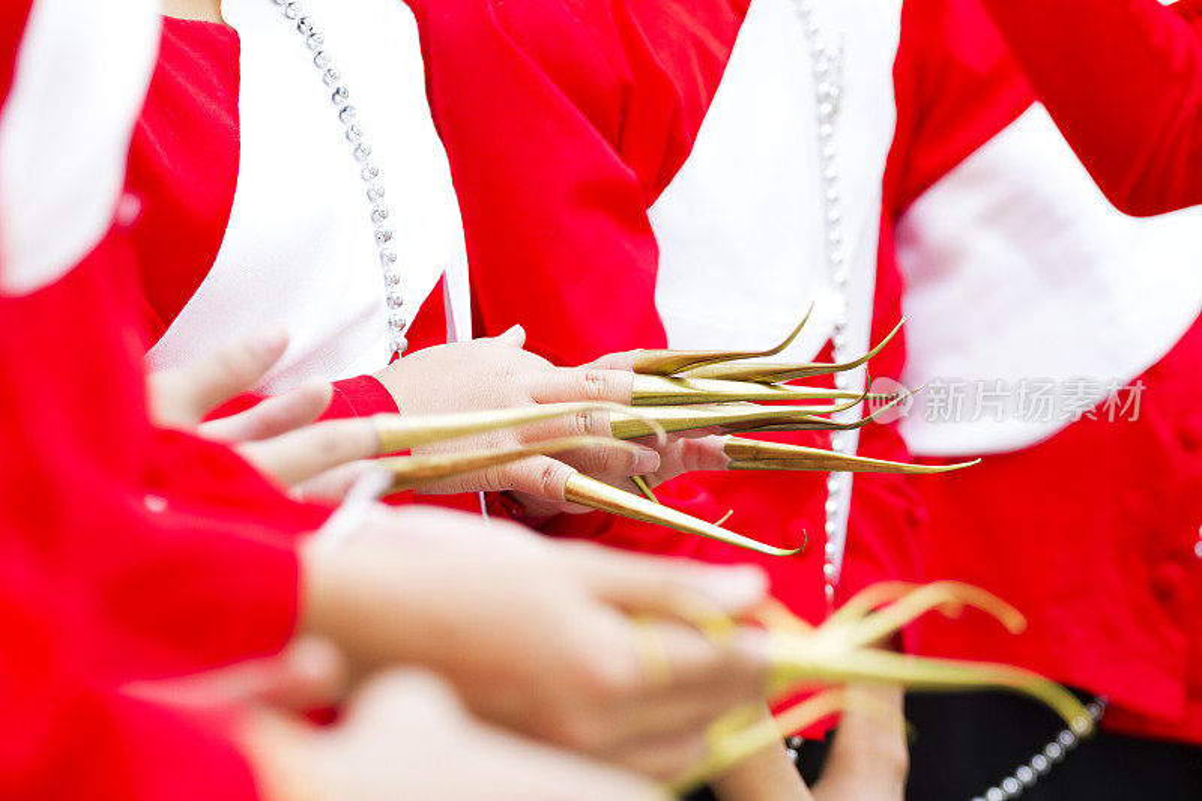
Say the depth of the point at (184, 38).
109.7 centimetres
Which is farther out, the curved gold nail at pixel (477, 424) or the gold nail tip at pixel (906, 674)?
The curved gold nail
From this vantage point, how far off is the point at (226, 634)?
64.8 centimetres
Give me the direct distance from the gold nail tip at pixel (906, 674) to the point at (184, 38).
62.8 centimetres
